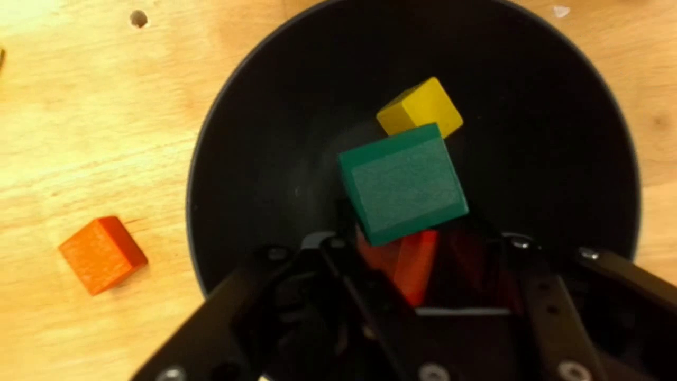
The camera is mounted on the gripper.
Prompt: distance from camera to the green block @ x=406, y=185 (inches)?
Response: 6 inches.

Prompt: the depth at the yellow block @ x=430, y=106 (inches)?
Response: 7 inches.

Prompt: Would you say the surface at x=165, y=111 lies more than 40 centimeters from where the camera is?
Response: No.

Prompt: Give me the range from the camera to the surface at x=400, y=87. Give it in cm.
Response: 19 centimeters.

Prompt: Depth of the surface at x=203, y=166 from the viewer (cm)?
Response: 15 centimeters.

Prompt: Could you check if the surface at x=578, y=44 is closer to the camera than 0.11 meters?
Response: No.

